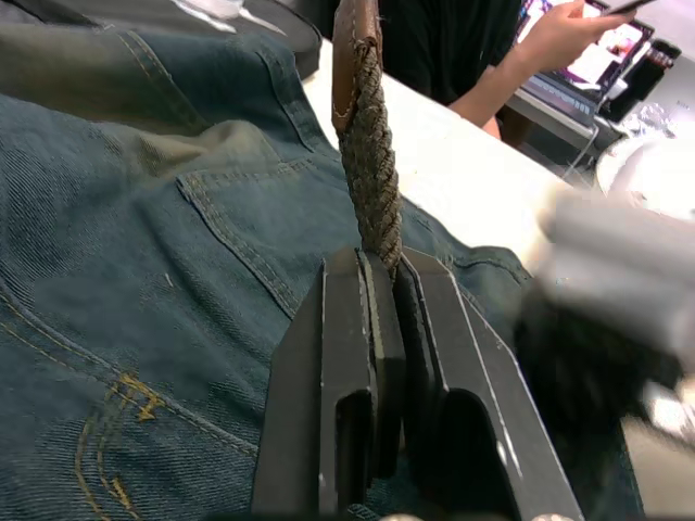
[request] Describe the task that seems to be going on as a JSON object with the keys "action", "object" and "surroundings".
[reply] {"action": "gripping and handling", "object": "braided brown belt", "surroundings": "over blue denim clothing on a white table"}
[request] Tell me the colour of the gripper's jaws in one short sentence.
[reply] The gripper's jaws are black.
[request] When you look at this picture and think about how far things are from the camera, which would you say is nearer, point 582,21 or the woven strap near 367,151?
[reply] The woven strap near 367,151
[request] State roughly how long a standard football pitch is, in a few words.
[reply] About 105 metres
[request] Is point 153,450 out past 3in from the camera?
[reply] Yes
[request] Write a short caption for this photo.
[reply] Gripper holding a braided belt above denim
